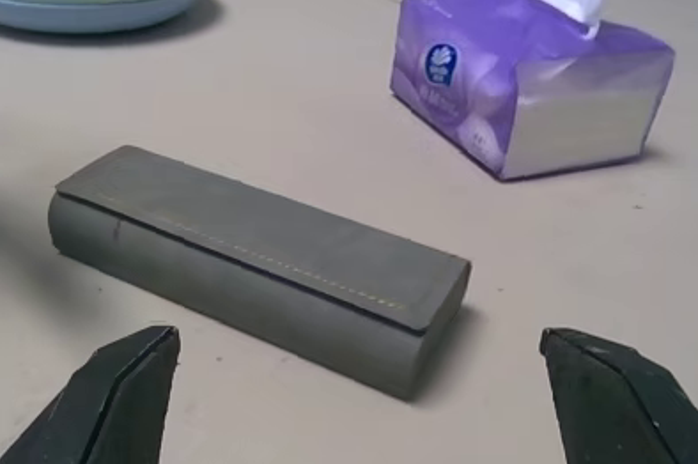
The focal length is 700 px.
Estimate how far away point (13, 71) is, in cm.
41.4
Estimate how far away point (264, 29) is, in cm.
52.0
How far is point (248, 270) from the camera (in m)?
0.24
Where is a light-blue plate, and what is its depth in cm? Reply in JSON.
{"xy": [52, 18], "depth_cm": 44.9}
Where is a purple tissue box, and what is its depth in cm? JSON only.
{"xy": [535, 91], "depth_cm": 33.0}
